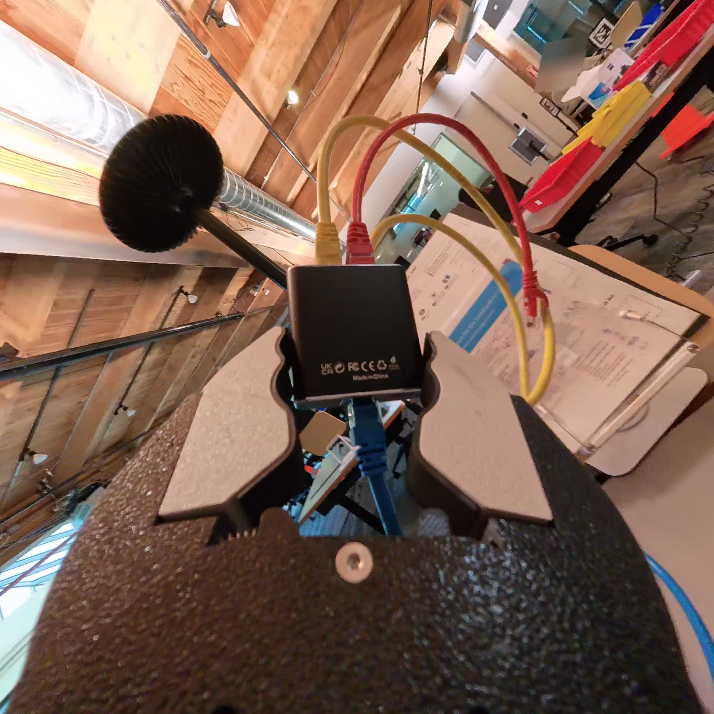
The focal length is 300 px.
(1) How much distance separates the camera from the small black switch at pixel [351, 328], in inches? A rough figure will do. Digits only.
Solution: 5
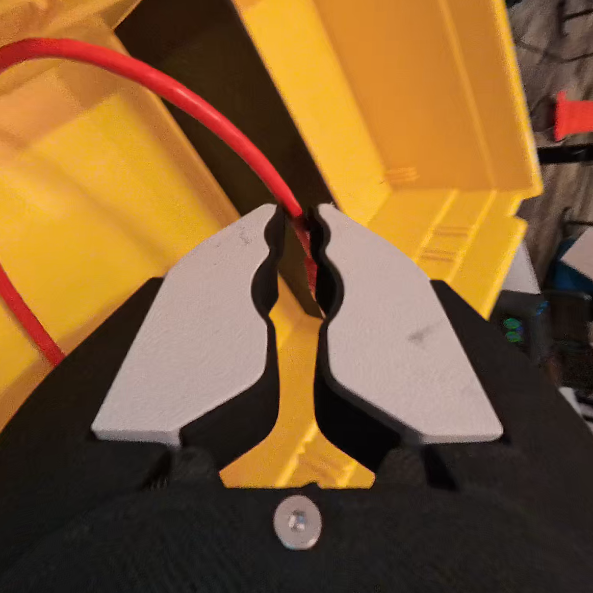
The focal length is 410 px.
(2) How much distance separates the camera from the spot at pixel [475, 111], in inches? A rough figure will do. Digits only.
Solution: 9
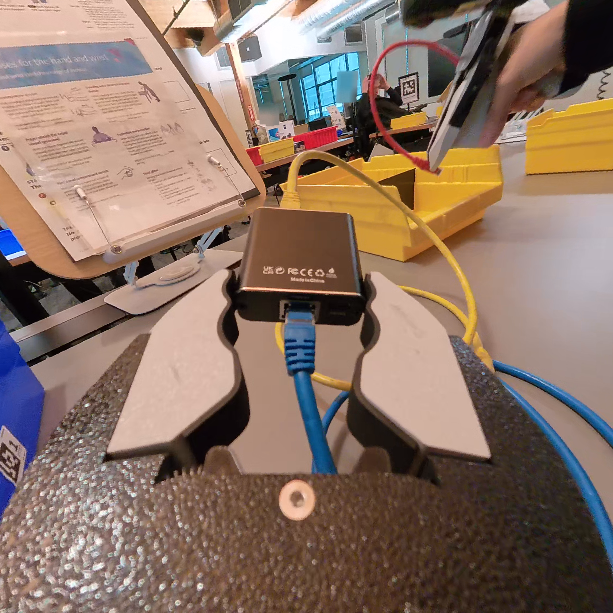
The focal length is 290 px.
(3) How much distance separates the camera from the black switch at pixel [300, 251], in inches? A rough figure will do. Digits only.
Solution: 5
